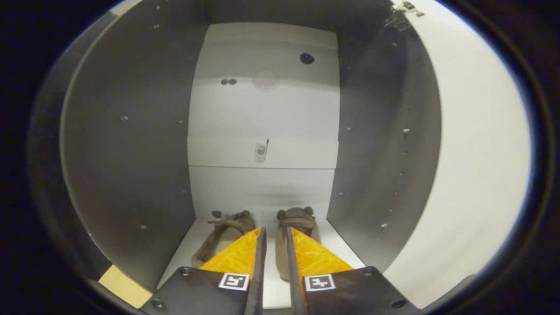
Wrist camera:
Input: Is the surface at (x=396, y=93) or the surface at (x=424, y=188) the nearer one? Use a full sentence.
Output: Measured from the camera, the closer of the surface at (x=396, y=93) and the surface at (x=424, y=188) is the surface at (x=424, y=188).
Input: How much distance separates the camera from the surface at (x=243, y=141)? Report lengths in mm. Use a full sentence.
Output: Measured from the camera, the surface at (x=243, y=141) is 375 mm away.
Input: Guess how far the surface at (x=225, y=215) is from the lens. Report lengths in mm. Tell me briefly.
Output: The surface at (x=225, y=215) is at a depth of 394 mm.
